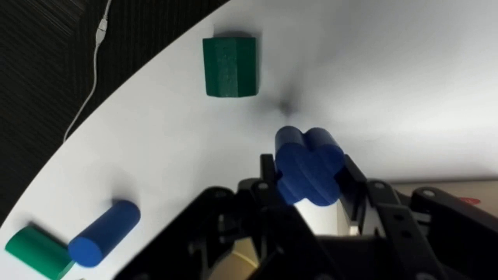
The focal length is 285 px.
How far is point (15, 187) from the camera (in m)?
1.224
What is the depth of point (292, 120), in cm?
23.3
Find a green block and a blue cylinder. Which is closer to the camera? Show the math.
Green block: pixel (229, 68), depth ≈ 18.4 cm
Blue cylinder: pixel (104, 233), depth ≈ 23.9 cm
Comparison: 18.4 < 23.9
Closer to the camera: green block
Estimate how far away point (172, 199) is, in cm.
27.2
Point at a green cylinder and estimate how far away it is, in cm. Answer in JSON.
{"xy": [39, 252], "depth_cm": 28.9}
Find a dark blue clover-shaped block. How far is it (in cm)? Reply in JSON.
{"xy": [308, 173], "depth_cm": 14.8}
